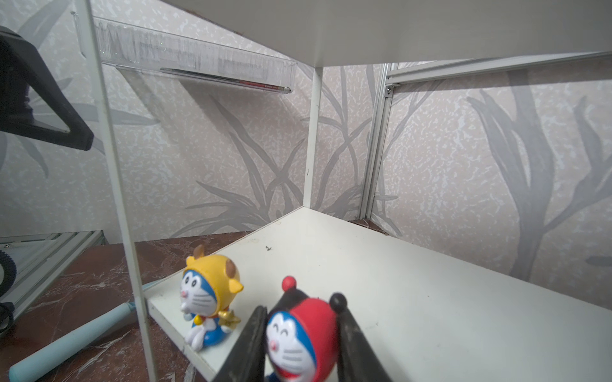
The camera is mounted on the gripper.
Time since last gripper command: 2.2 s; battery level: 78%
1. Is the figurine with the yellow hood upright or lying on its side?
Upright
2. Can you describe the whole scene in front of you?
Two small cartoon cat figurines are on or above a white shelf, one with a yellow hood and one with a red hood held between dark gripper fingers. Another white shelf panel is overhead, supported by thin pale posts. Behind them is a pale wall with a grey leafy pattern, and a light blue tube lies on the dark marbled surface at the left.
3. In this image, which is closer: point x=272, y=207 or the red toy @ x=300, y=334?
the red toy @ x=300, y=334
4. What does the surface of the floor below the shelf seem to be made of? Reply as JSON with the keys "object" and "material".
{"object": "floor", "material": "dark reddish-brown marble or marble-look stone"}
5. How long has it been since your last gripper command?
2.2 s
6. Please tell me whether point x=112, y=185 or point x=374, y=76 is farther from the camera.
point x=374, y=76
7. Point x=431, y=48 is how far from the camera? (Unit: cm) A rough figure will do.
16 cm
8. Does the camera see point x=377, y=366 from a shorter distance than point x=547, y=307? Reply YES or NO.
YES
